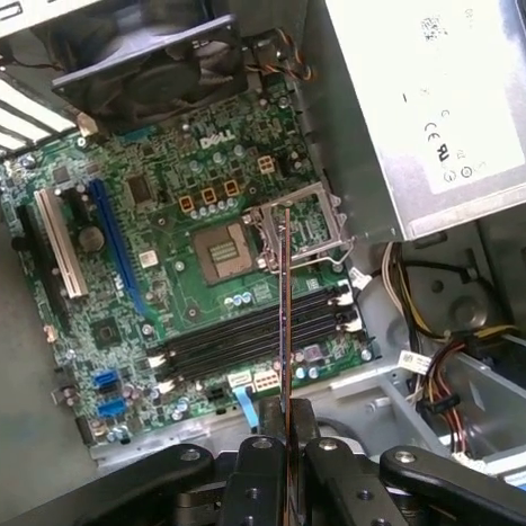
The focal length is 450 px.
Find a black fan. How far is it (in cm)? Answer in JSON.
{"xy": [146, 64], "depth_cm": 22.0}
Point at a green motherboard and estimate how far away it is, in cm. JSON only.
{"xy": [167, 252], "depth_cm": 34.9}
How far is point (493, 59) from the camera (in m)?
0.193
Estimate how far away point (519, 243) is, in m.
0.287
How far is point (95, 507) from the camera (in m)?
0.086
